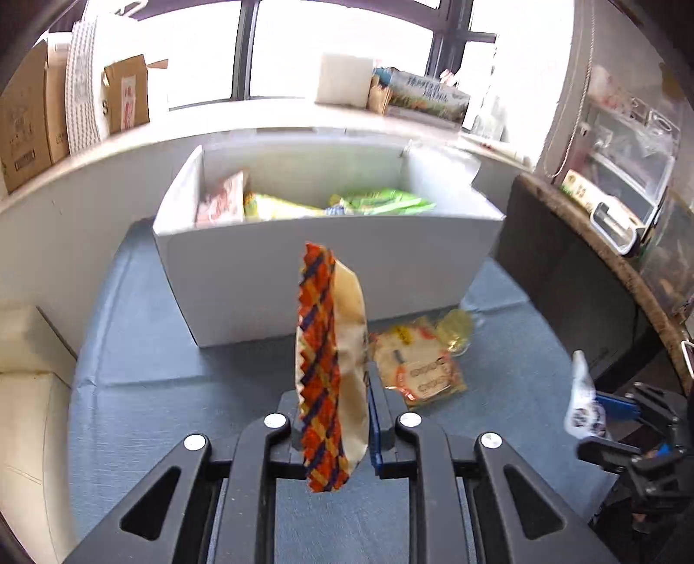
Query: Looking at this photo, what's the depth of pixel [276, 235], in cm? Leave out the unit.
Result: 15.9
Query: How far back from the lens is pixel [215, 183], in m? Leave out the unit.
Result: 0.293
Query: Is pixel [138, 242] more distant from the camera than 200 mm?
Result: Yes.
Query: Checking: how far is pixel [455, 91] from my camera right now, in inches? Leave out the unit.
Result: 23.2
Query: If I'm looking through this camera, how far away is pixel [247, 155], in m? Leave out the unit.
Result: 0.284
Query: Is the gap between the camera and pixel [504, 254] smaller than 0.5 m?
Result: No.
